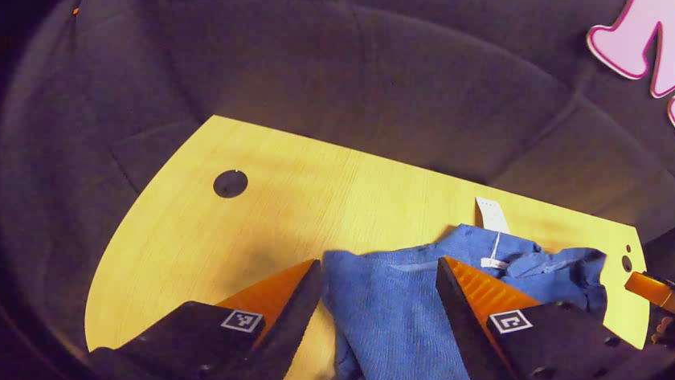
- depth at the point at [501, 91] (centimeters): 26.9
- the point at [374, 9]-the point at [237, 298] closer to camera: point at [237, 298]
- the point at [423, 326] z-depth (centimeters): 24.0
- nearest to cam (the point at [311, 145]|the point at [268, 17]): point at [268, 17]
